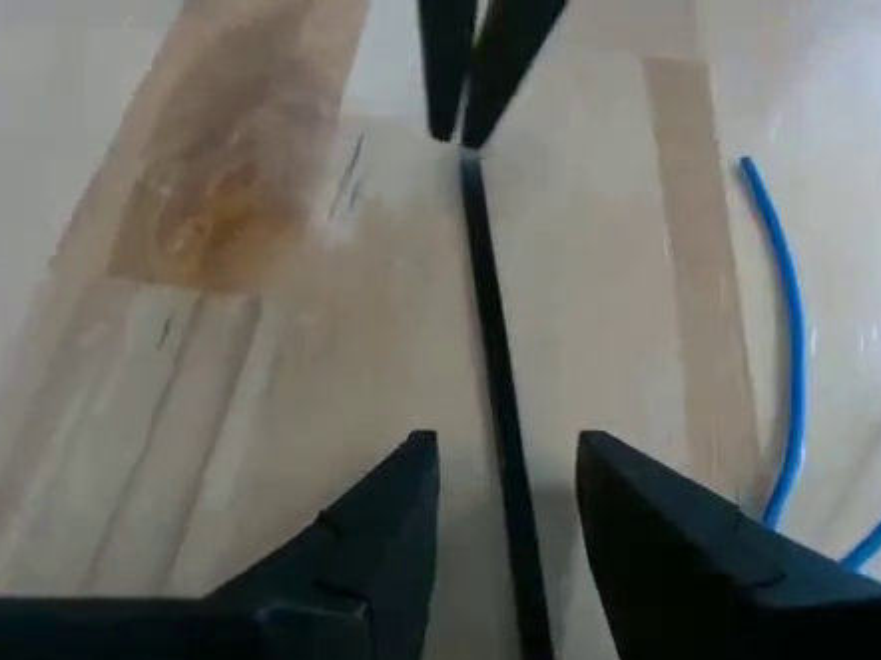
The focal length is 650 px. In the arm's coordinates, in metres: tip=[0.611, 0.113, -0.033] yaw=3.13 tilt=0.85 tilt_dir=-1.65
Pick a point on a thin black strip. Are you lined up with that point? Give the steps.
Thin black strip: at (513, 469)
Going straight down, the gripper lands at: (531, 465)
Gap right in the picture ≈ -0.003 m
Gap up in the picture ≈ -0.001 m
Picture right, in the arm's axes = (cos(yaw), sin(yaw)) = (cos(3.13), sin(3.13)) = (-1.000, 0.012)
Picture up, in the arm's axes = (-sin(yaw), cos(yaw)) = (-0.012, -1.000)
Move = gap right × picture right + gap up × picture up = -0.003 × (-1.000, 0.012) + (-0.001) × (-0.012, -1.000) = (0.003, 0.001) m
New position = tip + move = (0.611, 0.113) + (0.003, 0.001) = (0.614, 0.114) m
Distance to move = √(0.003² + 0.001²) = 0.003 m
Lined up (within 0.02 m)? 0.003 < 0.02, so yes
